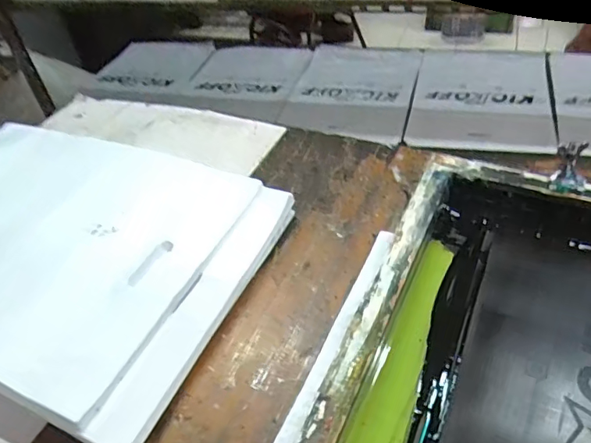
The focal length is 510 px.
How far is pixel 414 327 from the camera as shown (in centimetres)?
54.0

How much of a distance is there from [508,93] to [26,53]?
1.55 m

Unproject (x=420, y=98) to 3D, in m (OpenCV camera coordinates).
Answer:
(0.368, -0.363, 1.498)

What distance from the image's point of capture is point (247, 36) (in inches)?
103.43

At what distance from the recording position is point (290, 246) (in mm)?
666

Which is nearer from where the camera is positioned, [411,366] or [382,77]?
[411,366]

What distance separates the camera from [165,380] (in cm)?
51.6

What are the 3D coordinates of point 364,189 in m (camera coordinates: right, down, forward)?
(0.100, -0.047, 0.729)

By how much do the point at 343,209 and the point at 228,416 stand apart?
0.32m

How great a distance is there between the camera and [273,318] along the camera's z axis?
22.81 inches

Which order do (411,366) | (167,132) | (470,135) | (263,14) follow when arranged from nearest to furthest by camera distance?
(411,366)
(167,132)
(470,135)
(263,14)

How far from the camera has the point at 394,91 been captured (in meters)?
1.55

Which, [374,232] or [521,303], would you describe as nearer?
[521,303]

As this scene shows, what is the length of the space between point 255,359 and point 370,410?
135mm

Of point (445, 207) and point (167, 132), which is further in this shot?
point (167, 132)

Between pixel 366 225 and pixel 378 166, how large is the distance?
128 millimetres

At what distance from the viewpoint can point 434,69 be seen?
5.270 feet

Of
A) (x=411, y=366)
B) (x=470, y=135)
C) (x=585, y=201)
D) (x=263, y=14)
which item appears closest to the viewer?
(x=411, y=366)

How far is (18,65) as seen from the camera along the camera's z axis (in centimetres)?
168.8

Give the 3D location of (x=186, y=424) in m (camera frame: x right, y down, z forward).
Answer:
(-0.107, 0.199, 0.498)

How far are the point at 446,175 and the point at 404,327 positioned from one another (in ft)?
0.73

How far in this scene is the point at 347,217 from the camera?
27.36 inches

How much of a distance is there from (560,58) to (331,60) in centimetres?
72.4
